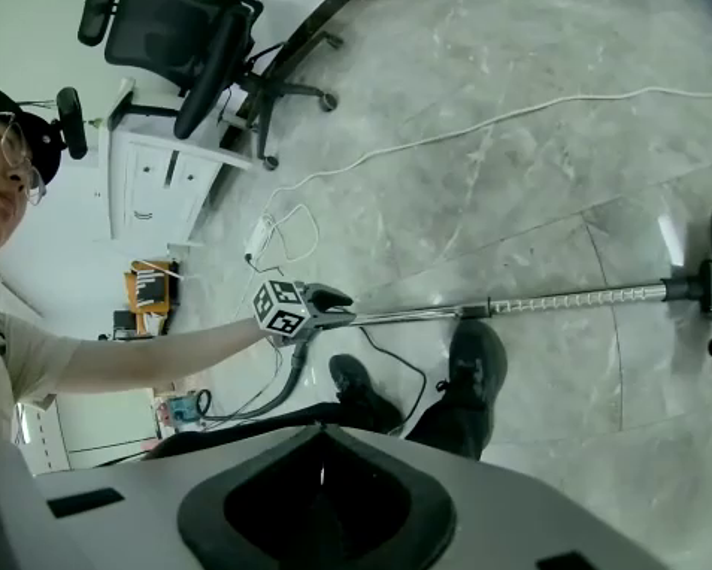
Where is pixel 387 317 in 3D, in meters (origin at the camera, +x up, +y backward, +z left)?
(-0.078, -0.556, -0.078)

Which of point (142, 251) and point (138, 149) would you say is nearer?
point (138, 149)

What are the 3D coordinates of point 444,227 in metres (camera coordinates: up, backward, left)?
(0.129, -0.499, -0.196)

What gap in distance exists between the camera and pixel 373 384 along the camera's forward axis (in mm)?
576

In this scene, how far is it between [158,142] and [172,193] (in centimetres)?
37.1

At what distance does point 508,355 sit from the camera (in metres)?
0.40

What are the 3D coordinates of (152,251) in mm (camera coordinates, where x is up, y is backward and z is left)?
(484, -2064, 2369)

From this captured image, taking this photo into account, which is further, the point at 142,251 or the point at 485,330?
the point at 142,251

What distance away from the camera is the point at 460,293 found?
46.7cm

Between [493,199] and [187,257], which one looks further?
[187,257]

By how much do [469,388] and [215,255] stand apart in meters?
1.66

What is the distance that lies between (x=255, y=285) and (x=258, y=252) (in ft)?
0.52

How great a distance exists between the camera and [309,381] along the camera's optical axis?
2.424 feet

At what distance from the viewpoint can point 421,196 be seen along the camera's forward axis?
0.54 meters

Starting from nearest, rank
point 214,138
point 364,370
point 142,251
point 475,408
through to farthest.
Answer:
1. point 475,408
2. point 364,370
3. point 214,138
4. point 142,251

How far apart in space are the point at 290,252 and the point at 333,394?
541mm

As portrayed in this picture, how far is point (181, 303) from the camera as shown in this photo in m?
2.33

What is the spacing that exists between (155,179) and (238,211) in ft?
1.66

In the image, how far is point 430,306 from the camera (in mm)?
505

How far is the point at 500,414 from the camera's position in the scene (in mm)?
385

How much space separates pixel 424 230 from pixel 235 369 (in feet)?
4.17

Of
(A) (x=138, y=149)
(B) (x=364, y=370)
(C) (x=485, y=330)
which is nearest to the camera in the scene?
(C) (x=485, y=330)

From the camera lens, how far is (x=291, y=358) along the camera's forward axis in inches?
29.38
